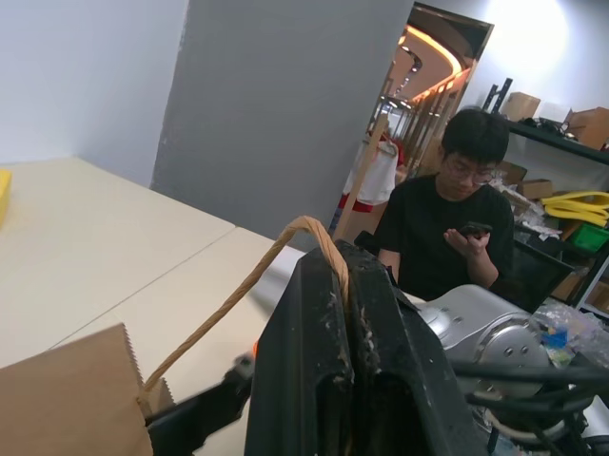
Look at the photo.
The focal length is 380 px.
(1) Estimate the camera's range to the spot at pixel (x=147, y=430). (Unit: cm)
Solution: Close to 14.3 centimetres.
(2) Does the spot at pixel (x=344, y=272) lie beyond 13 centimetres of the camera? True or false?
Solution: False
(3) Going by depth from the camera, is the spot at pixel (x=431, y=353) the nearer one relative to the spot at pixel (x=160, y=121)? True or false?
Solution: True
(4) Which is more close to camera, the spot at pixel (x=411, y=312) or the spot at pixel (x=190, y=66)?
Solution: The spot at pixel (x=411, y=312) is in front.
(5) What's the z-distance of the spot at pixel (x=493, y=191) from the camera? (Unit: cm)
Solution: It's 101.1 centimetres away.
